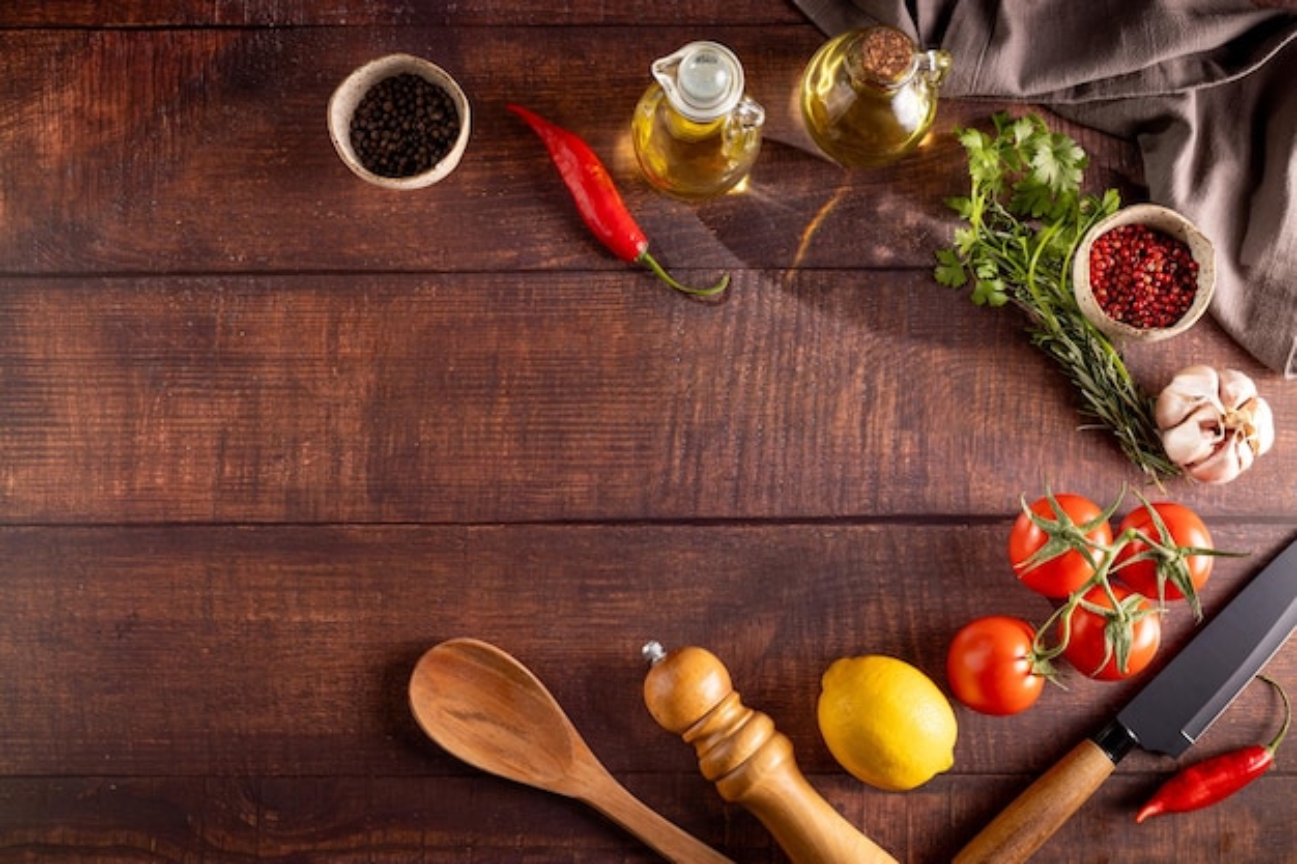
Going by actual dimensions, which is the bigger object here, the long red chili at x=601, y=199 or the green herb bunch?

bigger is the green herb bunch

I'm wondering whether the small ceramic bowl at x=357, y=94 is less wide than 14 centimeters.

Yes

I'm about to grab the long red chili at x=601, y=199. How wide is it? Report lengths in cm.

Approximately 2.4 centimeters.

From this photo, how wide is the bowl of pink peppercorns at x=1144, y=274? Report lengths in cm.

Somewhere near 7.4 centimeters.

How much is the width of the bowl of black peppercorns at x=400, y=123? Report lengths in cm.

Probably around 7.4 centimeters.

